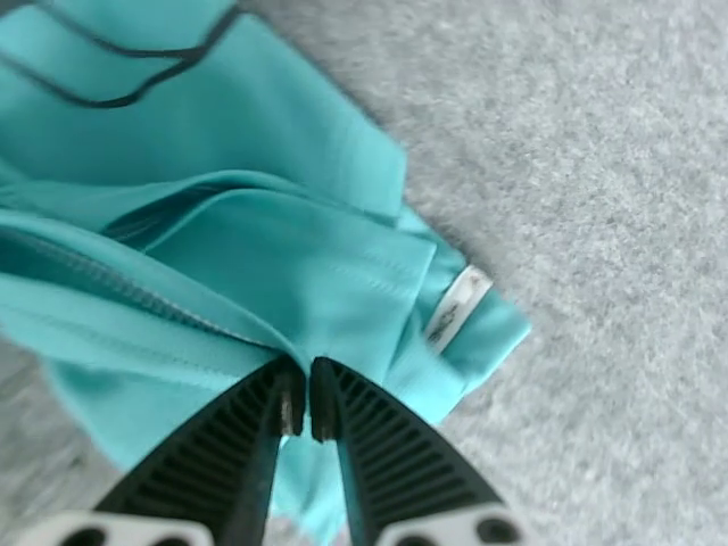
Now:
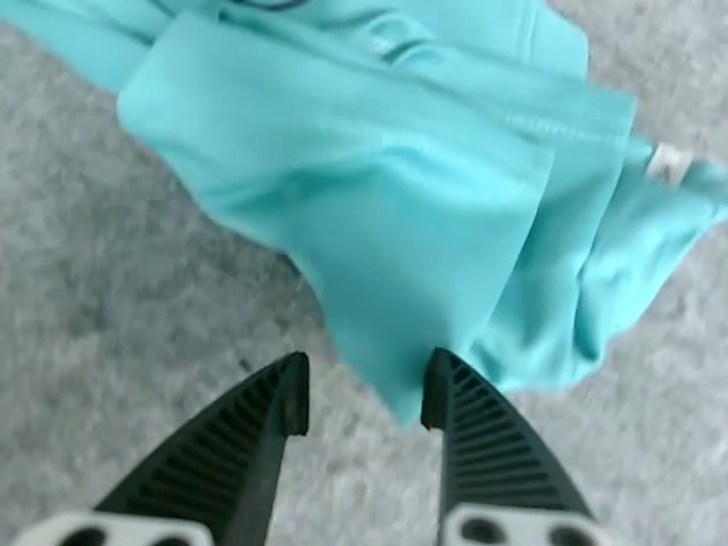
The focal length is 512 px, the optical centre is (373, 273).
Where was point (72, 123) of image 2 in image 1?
out of view
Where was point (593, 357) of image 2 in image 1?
hidden
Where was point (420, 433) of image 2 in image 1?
hidden
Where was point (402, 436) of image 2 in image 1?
hidden
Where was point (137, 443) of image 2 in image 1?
out of view
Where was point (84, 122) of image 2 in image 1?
out of view
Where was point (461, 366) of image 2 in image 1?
on the gripper
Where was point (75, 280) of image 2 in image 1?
out of view
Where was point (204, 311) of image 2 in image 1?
[38, 414]
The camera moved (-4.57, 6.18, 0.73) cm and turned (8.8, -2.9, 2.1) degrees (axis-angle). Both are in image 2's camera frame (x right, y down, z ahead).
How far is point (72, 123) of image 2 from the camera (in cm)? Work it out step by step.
Same point in image 1: out of view, so can't triangulate
Estimated depth: about 15.4 cm
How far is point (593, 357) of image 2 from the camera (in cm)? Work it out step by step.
Same point in image 1: hidden, so can't triangulate
Estimated depth: about 13.3 cm
